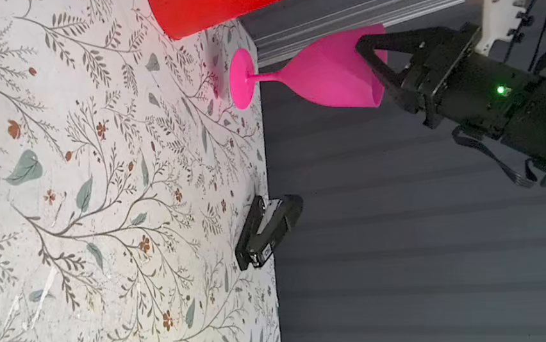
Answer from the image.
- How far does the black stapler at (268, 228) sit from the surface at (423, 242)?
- About 11.2 in.
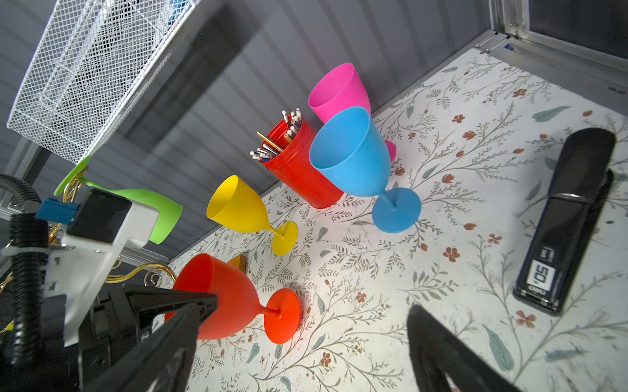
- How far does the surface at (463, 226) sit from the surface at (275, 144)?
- About 12.6 in.
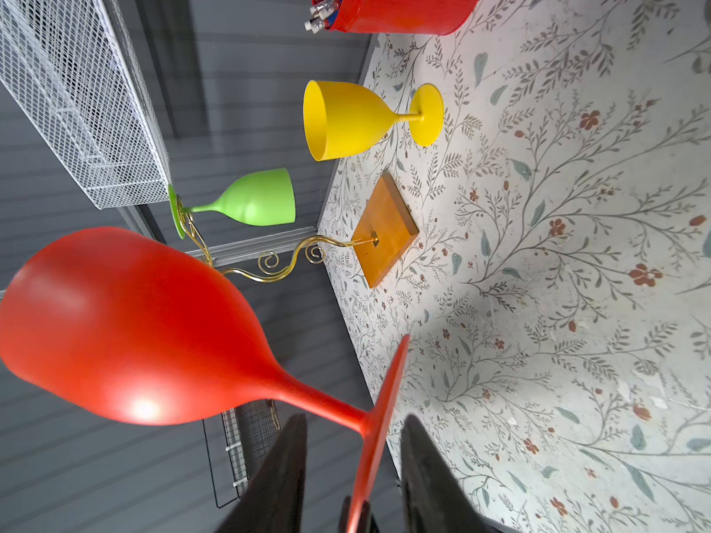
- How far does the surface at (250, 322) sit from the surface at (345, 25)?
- About 11.7 in.
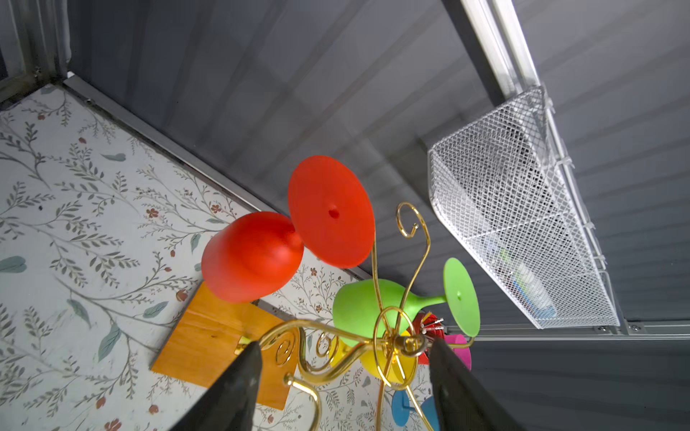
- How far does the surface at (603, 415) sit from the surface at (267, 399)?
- About 31.7 in.
